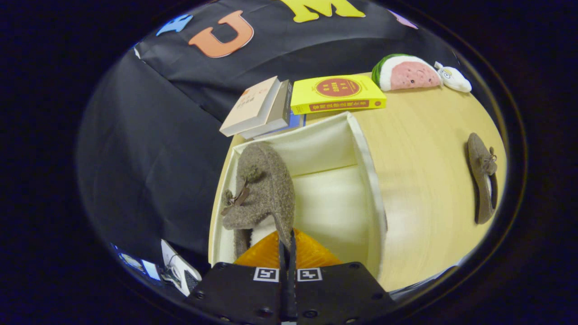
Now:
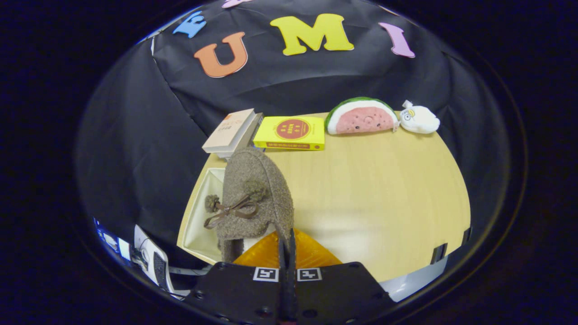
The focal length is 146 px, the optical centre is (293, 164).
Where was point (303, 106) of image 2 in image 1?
[334, 70]
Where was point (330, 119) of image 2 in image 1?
[380, 73]
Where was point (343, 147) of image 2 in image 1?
[404, 105]
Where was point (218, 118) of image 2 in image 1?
[232, 100]
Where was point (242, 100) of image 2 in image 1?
[258, 74]
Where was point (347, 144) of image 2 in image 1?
[406, 102]
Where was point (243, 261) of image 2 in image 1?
on the gripper
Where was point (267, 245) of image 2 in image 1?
on the gripper
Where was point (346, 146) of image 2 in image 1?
[407, 104]
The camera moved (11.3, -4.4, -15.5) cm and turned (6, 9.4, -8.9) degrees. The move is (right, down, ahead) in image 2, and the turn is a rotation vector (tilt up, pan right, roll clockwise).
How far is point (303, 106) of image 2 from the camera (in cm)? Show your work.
Same point in image 1: (334, 70)
Lens distortion: too large to triangulate
Depth ≈ 78.5 cm
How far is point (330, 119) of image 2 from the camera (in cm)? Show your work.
Same point in image 1: (380, 73)
Lens distortion: too large to triangulate
Depth ≈ 53.4 cm
